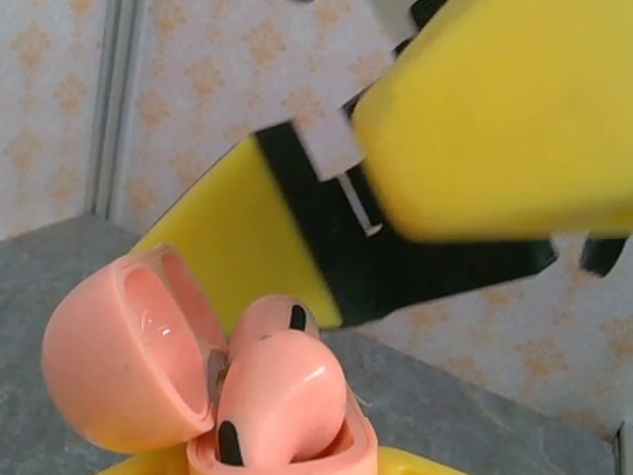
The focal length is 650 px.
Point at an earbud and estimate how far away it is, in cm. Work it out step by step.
Position in the image: (282, 404)
Edge pixels: (221, 399), (345, 399)
Size in pixels = 345 - 221 = 124 px
Physical size ≈ 1.4 cm
Depth = focal length × physical size / size in pixels = 650 × 1.4 / 124 = 7.3 cm
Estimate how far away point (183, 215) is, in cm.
15.9
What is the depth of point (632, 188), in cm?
6.0
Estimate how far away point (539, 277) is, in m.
0.710
